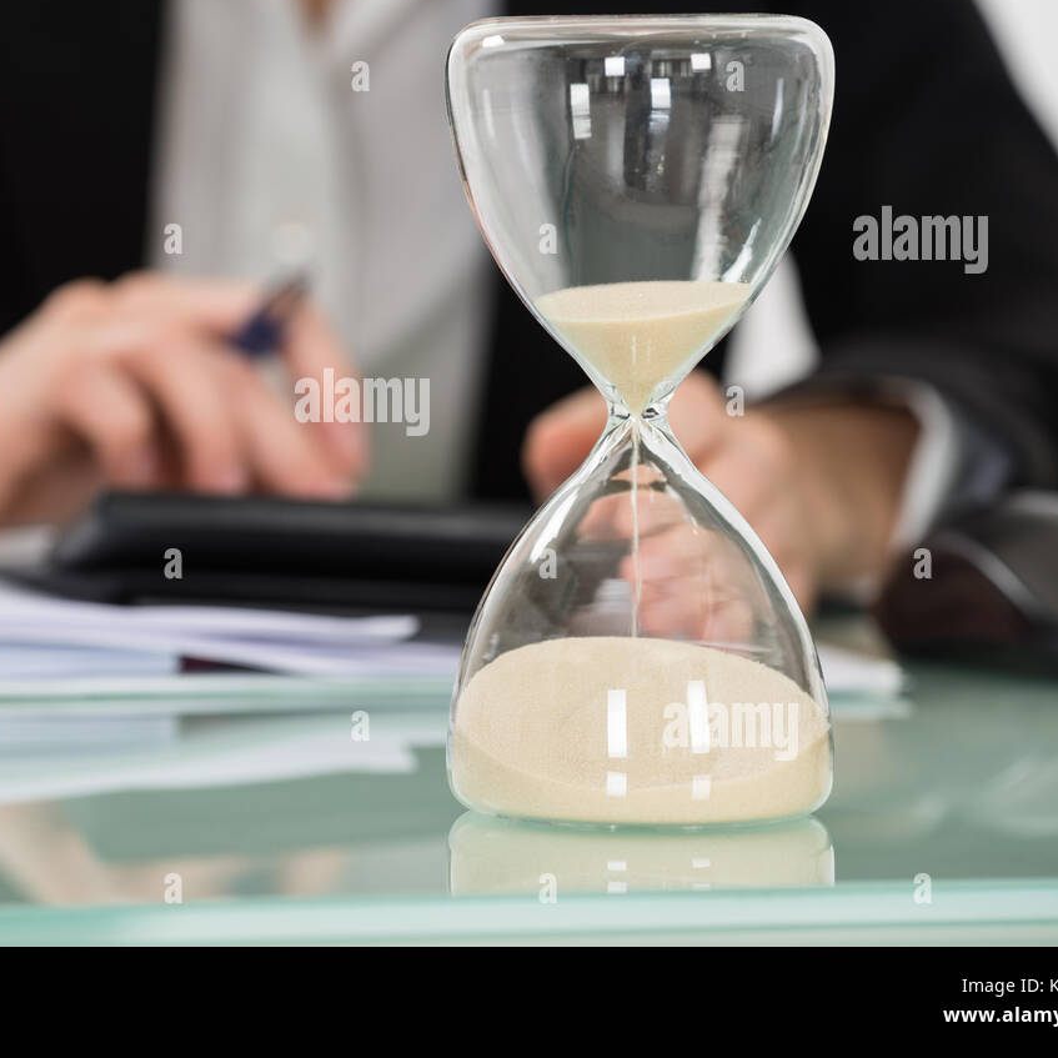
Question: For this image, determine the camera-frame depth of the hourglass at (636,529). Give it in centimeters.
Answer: 43.5 centimeters

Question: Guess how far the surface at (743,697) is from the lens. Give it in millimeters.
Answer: 427 millimeters

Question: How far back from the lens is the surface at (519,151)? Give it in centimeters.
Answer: 42.3 centimeters

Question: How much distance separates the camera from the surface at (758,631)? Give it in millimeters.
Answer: 433 millimeters

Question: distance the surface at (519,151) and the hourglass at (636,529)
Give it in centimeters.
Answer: 7.1 centimeters

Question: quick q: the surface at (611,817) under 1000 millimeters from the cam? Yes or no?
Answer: yes

